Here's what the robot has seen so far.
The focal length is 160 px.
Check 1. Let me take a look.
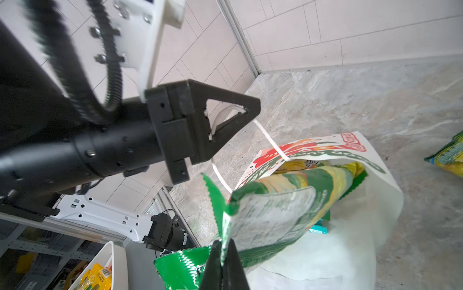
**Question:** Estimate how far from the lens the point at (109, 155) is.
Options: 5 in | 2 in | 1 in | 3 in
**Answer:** 5 in

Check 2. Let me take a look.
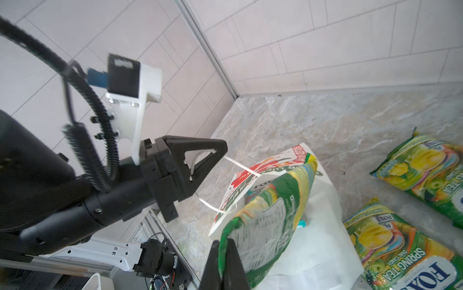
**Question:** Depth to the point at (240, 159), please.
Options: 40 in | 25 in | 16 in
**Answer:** 25 in

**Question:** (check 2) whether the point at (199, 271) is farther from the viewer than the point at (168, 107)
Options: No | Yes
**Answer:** No

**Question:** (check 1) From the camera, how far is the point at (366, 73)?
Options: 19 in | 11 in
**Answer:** 19 in

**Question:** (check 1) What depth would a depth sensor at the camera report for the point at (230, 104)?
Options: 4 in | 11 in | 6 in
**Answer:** 6 in

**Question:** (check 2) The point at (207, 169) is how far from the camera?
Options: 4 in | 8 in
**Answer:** 8 in

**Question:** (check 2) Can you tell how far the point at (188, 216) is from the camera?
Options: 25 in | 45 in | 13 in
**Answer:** 25 in

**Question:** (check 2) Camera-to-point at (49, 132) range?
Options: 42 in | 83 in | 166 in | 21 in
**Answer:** 21 in

